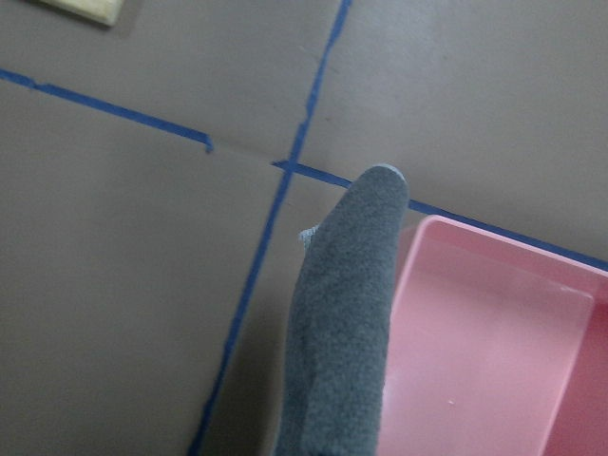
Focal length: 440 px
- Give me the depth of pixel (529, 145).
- 0.461 m.
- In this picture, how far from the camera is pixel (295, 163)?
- 0.450 m.
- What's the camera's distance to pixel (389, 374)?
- 0.451 m.
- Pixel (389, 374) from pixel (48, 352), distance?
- 0.345 m.
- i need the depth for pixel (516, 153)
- 0.460 m.
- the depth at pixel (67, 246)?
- 0.442 m.
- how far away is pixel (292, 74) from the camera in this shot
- 0.450 m.
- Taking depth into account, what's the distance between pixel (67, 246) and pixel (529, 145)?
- 0.486 m.
